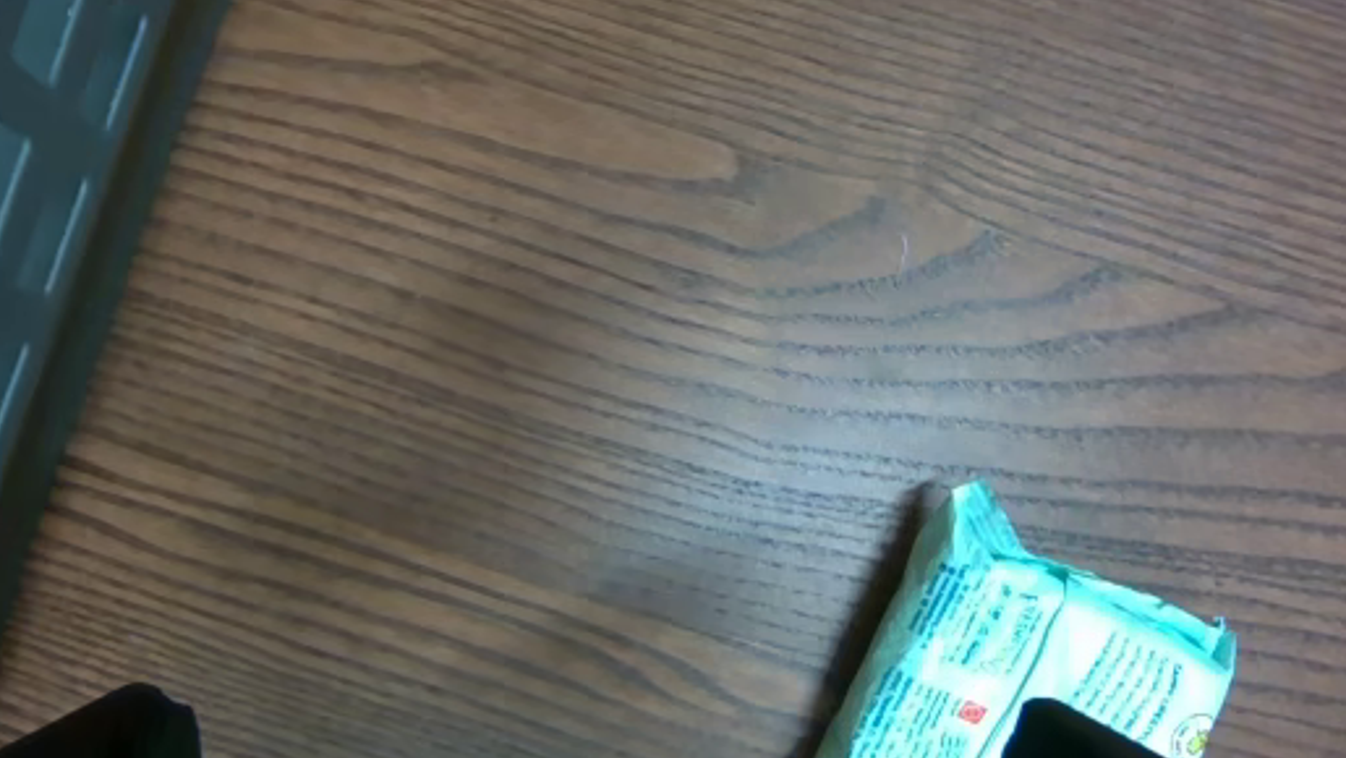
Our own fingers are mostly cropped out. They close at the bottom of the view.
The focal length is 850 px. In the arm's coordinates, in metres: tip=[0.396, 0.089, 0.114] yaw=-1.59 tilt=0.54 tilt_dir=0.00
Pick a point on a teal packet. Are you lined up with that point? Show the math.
Teal packet: at (1010, 631)
Going straight down, the gripper lands at: (593, 611)
Error right in the picture ~ 0.091 m
Error up in the picture ~ 0.000 m
Picture right, in the arm's axes = (cos(yaw), sin(yaw)) = (cos(-1.59), sin(-1.59)) = (-0.019, -1.000)
Picture up, in the arm's axes = (-sin(yaw), cos(yaw)) = (1.000, -0.019)
Move = error right * picture right + error up * picture up = 0.091 * (-0.019, -1.000) + 0.000 * (1.000, -0.019) = (-0.002, -0.091) m
Goal = tip + move = (0.396, 0.089) + (-0.002, -0.091) = (0.394, -0.002) m
Distance to move = sqrt((-0.002)**2 + (-0.091)**2) = 0.091 m
Lined up (within 0.02 m)? 0.091 >= 0.02, so no
